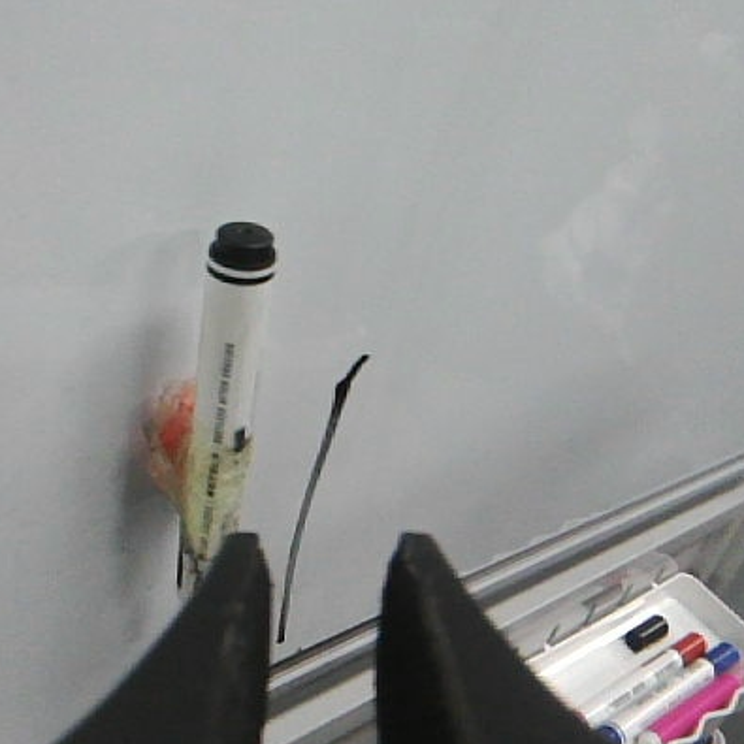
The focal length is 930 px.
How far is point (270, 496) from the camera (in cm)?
28.8
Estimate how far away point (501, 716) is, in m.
0.075
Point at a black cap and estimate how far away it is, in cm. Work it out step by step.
Location: (242, 245)
Opposite edges: (210, 247), (274, 247)
Span in pixels = 274 − 210 = 64 px
Real span ≈ 1.4 cm
Distance = focal length × real span ÷ span in pixels = 930 × 1.4 ÷ 64 = 20.3 cm
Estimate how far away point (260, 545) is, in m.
0.106
